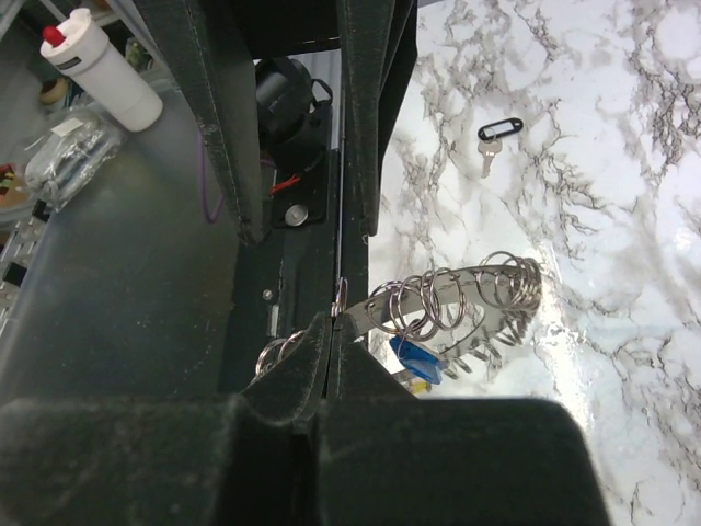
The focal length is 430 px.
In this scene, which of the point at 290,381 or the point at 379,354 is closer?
the point at 290,381

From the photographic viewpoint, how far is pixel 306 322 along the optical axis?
0.446 m

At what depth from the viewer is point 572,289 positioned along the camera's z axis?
37.2cm

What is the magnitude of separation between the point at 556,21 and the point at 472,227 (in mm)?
307

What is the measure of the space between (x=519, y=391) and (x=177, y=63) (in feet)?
1.105

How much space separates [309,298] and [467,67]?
13.84 inches

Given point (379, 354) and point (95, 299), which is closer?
point (379, 354)

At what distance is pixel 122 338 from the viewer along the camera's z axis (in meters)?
0.521

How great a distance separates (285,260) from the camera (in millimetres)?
491

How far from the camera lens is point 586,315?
35.8cm

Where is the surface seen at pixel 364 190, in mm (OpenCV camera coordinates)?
(3, -22, 127)

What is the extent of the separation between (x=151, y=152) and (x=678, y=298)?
70.9 centimetres

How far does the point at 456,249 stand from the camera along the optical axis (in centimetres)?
42.8

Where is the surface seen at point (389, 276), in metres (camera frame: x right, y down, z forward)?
(0.037, 0.012, 0.439)

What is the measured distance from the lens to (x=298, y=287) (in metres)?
0.469

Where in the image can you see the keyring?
[438,301]

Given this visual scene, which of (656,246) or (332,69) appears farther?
(332,69)

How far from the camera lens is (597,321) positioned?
0.353 meters
